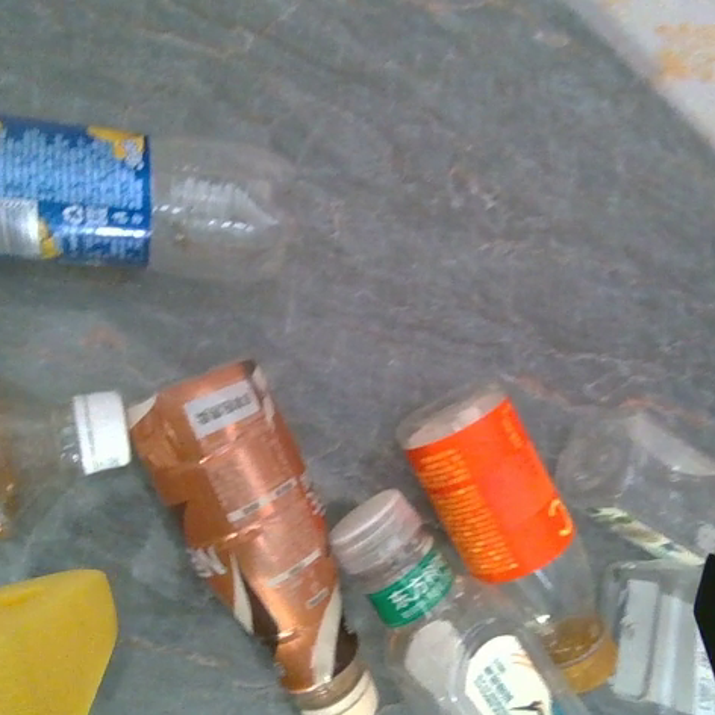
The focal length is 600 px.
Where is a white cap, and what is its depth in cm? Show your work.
Position in the image: (97, 412)
Endpoints: (96, 392), (107, 469)
Apparent size = √((107 - 96)² + (469 - 392)²) = 78 px
Real size ≈ 2.9 cm
Depth = focal length · real size / apparent size = 600 · 2.9 / 78 = 22.3 cm
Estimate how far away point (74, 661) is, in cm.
8.5
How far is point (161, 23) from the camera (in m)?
0.32
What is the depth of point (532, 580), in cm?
28.3
